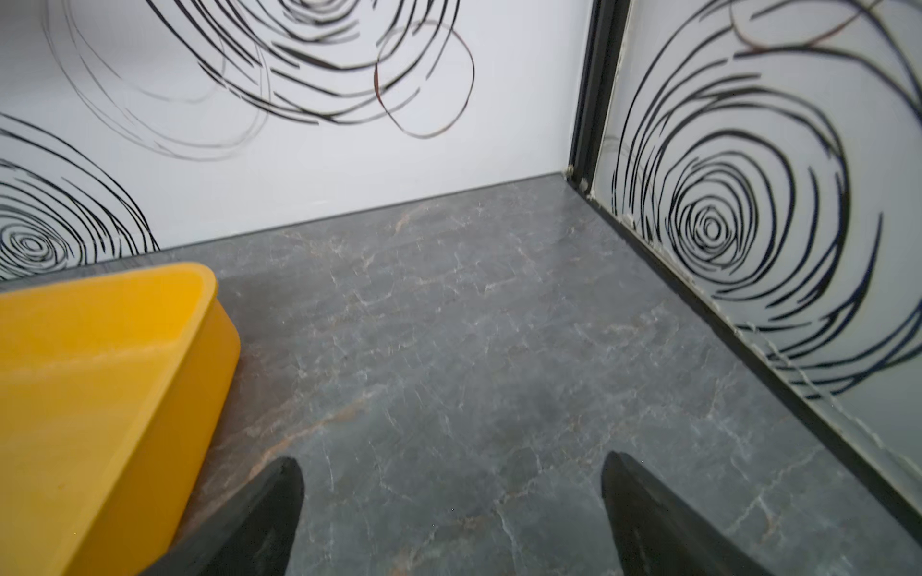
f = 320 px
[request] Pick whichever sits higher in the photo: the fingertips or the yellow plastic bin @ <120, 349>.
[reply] the yellow plastic bin @ <120, 349>
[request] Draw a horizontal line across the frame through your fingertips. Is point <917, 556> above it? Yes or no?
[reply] no
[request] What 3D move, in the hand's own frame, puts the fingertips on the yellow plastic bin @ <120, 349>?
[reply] left: 28.7 cm, down: 8.6 cm and forward: 17.0 cm
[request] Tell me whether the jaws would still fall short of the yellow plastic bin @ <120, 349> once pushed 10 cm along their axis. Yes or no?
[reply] yes
